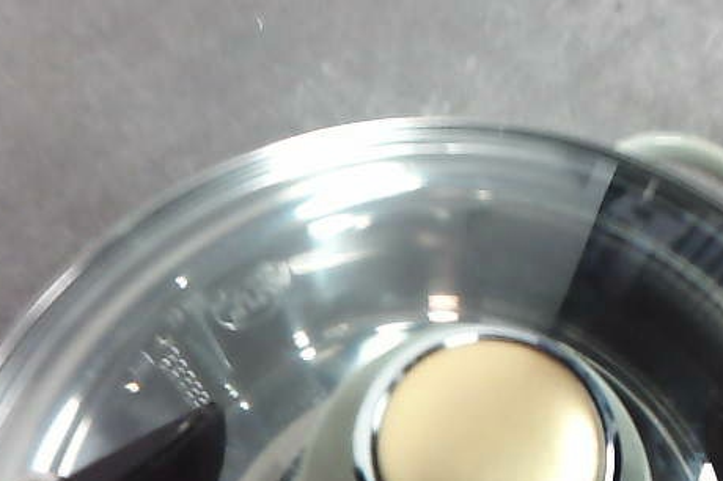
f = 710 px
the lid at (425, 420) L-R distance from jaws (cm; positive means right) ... -0.7
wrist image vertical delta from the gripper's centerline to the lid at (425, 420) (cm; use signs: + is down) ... -0.3
